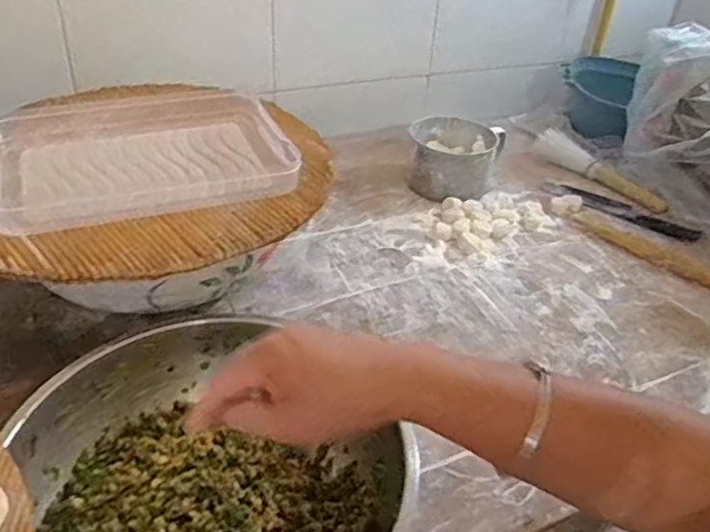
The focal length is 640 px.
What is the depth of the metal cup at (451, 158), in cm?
100.9
